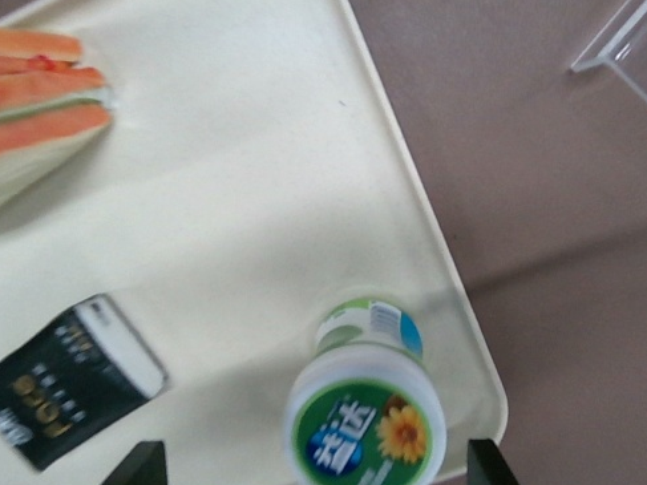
Specify the displacement of the fingertips to the tray at <249, 195>, resolved along the gripper's left-right, up-down and forward-back axes. [centimetres] left: 3.8 cm, up: 7.6 cm, forward: 8.8 cm
